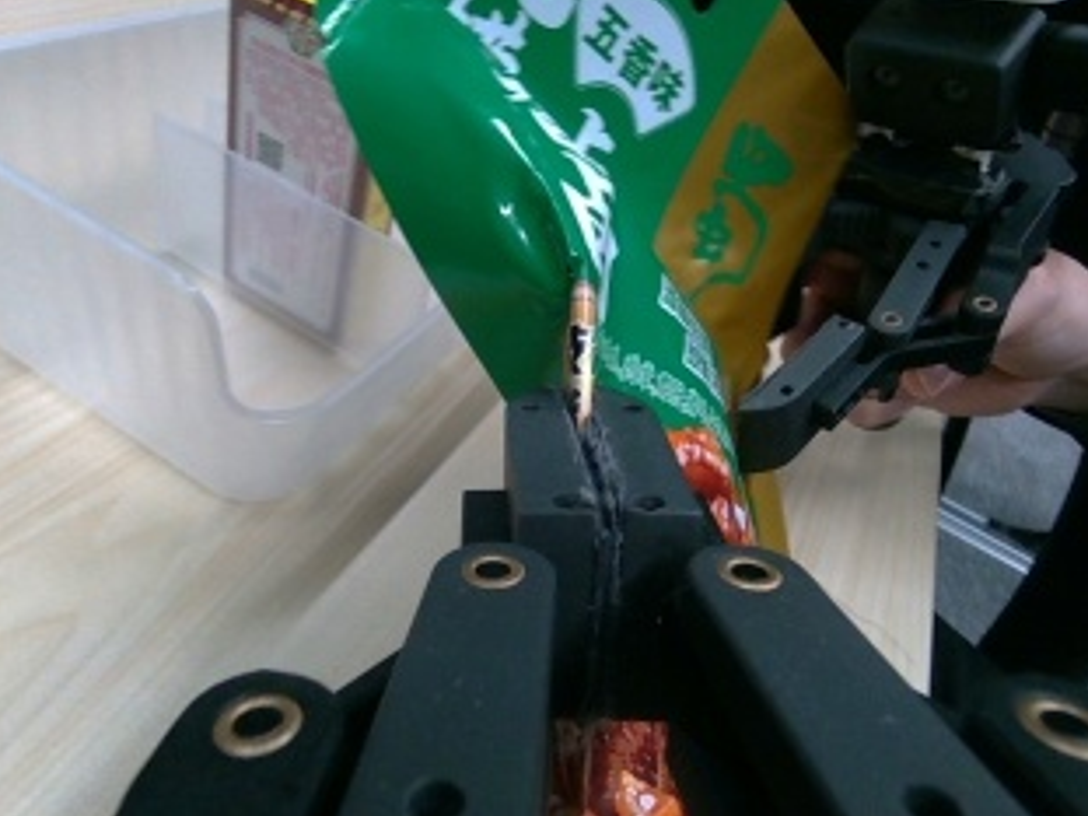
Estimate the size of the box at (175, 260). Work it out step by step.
Real span ≈ 16.4 cm
Endpoints: (12, 39), (328, 467)
Span in pixels = √((328 - 12)² + (467 - 39)²) = 532 px
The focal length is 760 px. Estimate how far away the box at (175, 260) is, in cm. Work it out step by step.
Distance = focal length × real span / span in pixels = 760 × 16.4 / 532 = 23.4 cm
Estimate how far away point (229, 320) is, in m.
0.30
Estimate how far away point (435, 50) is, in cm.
11.3
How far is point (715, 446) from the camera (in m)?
0.15
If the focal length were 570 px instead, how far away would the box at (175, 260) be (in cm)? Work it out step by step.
Distance = focal length × real span / span in pixels = 570 × 16.4 / 532 = 17.6 cm
